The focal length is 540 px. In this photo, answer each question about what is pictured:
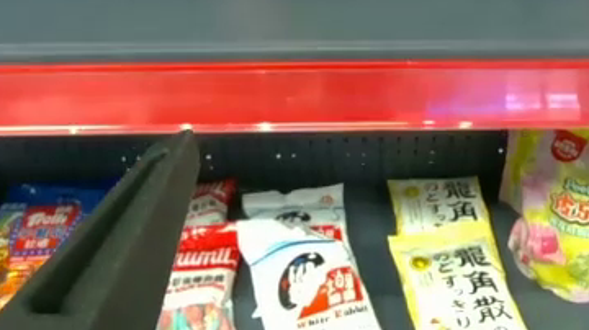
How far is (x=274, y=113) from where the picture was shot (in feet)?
0.909

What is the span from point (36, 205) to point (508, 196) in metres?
0.546

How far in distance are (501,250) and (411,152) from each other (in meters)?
0.154

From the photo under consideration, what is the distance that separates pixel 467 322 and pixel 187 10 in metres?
0.386

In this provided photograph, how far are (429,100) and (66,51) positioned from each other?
0.595 feet

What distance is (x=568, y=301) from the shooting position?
0.534 m

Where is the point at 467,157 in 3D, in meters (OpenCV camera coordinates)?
(0.209, -0.008, 0.633)

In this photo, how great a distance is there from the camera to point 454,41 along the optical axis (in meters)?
0.265

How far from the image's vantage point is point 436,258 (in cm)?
56.2

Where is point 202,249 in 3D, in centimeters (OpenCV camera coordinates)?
(-9.5, 9.0, 59.1)

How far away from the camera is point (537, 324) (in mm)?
520

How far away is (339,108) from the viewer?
273 mm

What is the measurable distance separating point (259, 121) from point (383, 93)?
0.211 feet

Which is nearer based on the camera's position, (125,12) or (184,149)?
(184,149)

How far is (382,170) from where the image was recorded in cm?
65.5

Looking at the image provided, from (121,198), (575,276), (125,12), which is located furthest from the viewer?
(575,276)

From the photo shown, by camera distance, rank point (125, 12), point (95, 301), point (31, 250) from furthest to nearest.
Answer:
point (31, 250)
point (125, 12)
point (95, 301)

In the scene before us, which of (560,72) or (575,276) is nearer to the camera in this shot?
(560,72)

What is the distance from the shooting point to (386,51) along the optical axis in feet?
0.869

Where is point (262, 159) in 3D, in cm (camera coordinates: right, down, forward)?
(-3.5, -0.6, 65.4)

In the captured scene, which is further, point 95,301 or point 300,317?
point 300,317

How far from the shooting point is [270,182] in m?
0.679

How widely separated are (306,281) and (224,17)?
30.5cm
